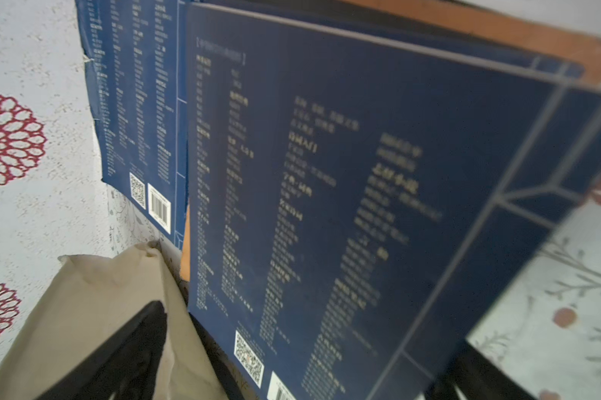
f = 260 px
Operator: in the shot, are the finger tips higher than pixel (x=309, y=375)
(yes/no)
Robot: Yes
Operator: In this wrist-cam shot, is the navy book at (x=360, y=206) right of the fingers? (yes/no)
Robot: Yes
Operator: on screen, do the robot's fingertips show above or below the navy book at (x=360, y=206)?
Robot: Below
